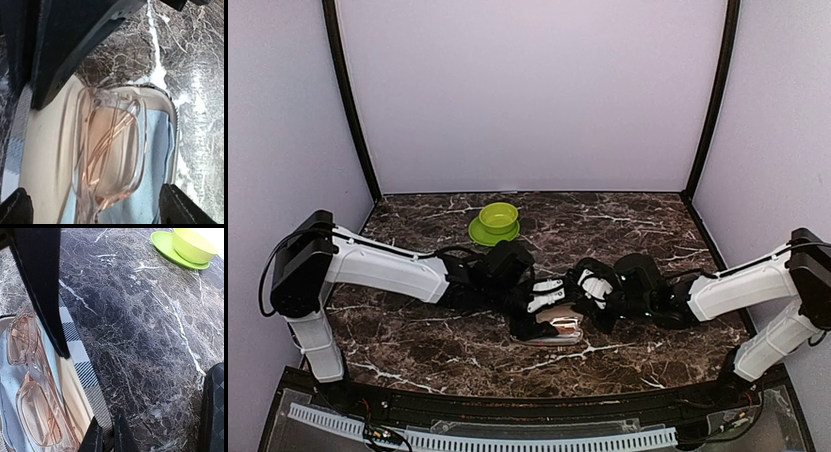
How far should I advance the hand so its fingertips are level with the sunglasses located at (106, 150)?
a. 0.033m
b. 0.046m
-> b.
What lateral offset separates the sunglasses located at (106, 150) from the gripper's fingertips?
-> 0.007m to the right
